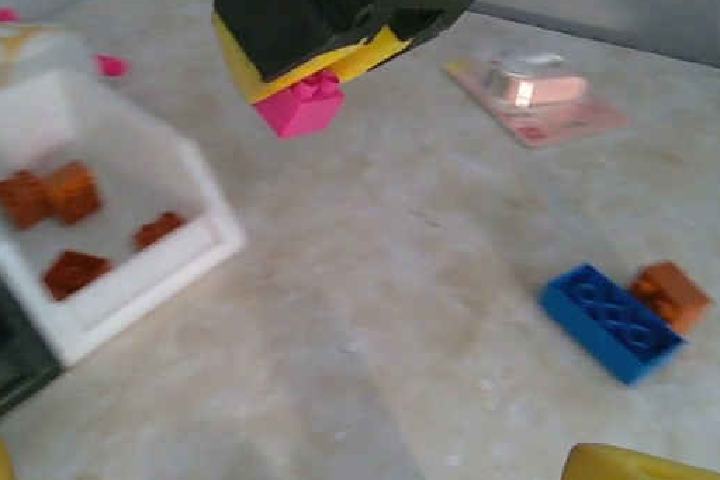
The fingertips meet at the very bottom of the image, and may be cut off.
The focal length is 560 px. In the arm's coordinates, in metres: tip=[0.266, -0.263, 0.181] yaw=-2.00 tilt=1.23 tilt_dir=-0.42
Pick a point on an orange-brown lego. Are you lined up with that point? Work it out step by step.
Orange-brown lego: at (663, 285)
Going straight down, the gripper lands: below the picture
Gap right in the picture ≈ 0.199 m
Gap up in the picture ≈ 0.157 m
Picture right, in the arm's axes = (cos(yaw), sin(yaw)) = (cos(-2.00), sin(-2.00)) = (-0.416, -0.909)
Picture up, in the arm's axes = (-sin(yaw), cos(yaw)) = (0.909, -0.416)
Move = gap right × picture right + gap up × picture up = 0.199 × (-0.416, -0.909) + 0.157 × (0.909, -0.416) = (0.060, -0.246) m
Target = tip + move = (0.266, -0.263) + (0.060, -0.246) = (0.326, -0.509) m
Distance to move = √(0.060² + (-0.246)²) = 0.253 m
Lined up (within 0.02 m)? 0.253 ≥ 0.02, so no
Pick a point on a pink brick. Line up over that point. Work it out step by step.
Pink brick: at (300, 109)
Going straight down, the gripper lands: below the picture
Gap right in the picture ≈ 0.006 m
Gap up in the picture ≈ 0.165 m
Picture right, in the arm's axes = (cos(yaw), sin(yaw)) = (cos(-2.00), sin(-2.00)) = (-0.416, -0.909)
Picture up, in the arm's axes = (-sin(yaw), cos(yaw)) = (0.909, -0.416)
Move = gap right × picture right + gap up × picture up = 0.006 × (-0.416, -0.909) + 0.165 × (0.909, -0.416) = (0.147, -0.074) m
Target = tip + move = (0.266, -0.263) + (0.147, -0.074) = (0.413, -0.337) m
Distance to move = √(0.147² + (-0.074)²) = 0.165 m
Lined up before moving (within 0.02 m)? 0.165 ≥ 0.02, so no
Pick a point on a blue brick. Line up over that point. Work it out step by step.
Blue brick: at (632, 341)
Going straight down, the gripper lands: below the picture
Gap right in the picture ≈ 0.180 m
Gap up in the picture ≈ 0.134 m
Picture right, in the arm's axes = (cos(yaw), sin(yaw)) = (cos(-2.00), sin(-2.00)) = (-0.416, -0.909)
Picture up, in the arm's axes = (-sin(yaw), cos(yaw)) = (0.909, -0.416)
Move = gap right × picture right + gap up × picture up = 0.180 × (-0.416, -0.909) + 0.134 × (0.909, -0.416) = (0.047, -0.219) m
Target = tip + move = (0.266, -0.263) + (0.047, -0.219) = (0.313, -0.482) m
Distance to move = √(0.047² + (-0.219)²) = 0.224 m
Lined up before moving (within 0.02 m)? 0.224 ≥ 0.02, so no
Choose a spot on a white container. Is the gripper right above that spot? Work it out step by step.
White container: at (56, 118)
Going straight down, the gripper lands: below the picture
Gap right in the picture ≈ -0.162 m
Gap up in the picture ≈ 0.302 m
Picture right, in the arm's axes = (cos(yaw), sin(yaw)) = (cos(-2.00), sin(-2.00)) = (-0.416, -0.909)
Picture up, in the arm's axes = (-sin(yaw), cos(yaw)) = (0.909, -0.416)
Move = gap right × picture right + gap up × picture up = -0.162 × (-0.416, -0.909) + 0.302 × (0.909, -0.416) = (0.342, 0.022) m
Target = tip + move = (0.266, -0.263) + (0.342, 0.022) = (0.608, -0.241) m
Distance to move = √(0.342² + 0.022²) = 0.343 m
Lined up (within 0.02 m)? 0.343 ≥ 0.02, so no
